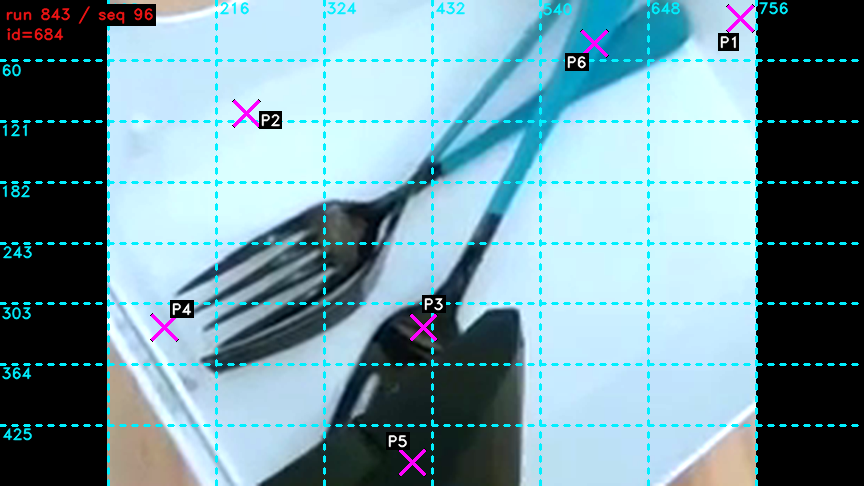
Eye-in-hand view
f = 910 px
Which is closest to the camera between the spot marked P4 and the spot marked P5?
The spot marked P5
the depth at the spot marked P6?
25.4 cm
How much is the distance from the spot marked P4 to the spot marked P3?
6.4 cm
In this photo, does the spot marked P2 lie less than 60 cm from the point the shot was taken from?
Yes
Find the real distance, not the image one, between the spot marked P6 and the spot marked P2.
9.8 cm
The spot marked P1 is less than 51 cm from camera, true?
Yes
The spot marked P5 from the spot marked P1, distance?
23.3 cm
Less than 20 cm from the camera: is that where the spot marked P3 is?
No
